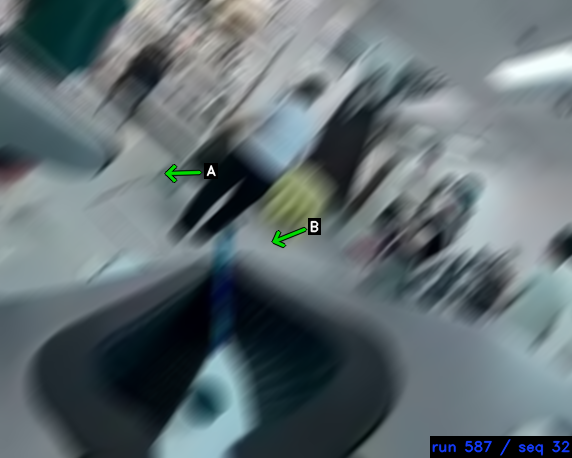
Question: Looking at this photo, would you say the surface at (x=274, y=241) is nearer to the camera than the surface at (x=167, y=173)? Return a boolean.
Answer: false

